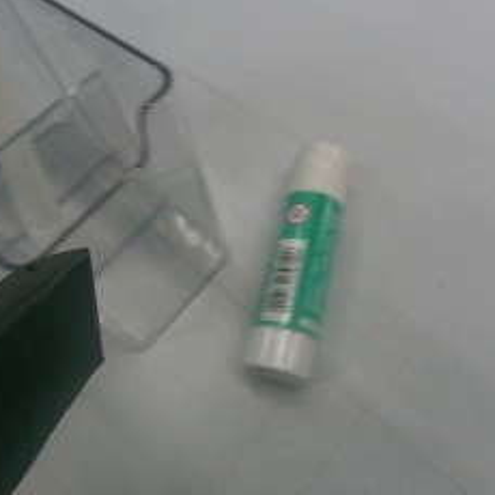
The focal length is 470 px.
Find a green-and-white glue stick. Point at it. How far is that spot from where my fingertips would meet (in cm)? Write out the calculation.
Where the fingertips would meet: at (322, 263), depth ≈ 11.2 cm
Green-and-white glue stick: at (285, 334), depth ≈ 16.3 cm
Ahead = object depth − fingertip depth = 16.3 − 11.2 = 5.1 cm
Right of the fingertips ≈ -0.9 cm
Down from the fingertips ≈ 2.8 cm
Straight-line distance = √(ahead² + right² + down²) = √(5.1² + (-0.9)² + 2.8²) = 5.9 cm
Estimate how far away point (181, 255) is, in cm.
20.6
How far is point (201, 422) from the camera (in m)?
0.174
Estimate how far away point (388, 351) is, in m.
0.183
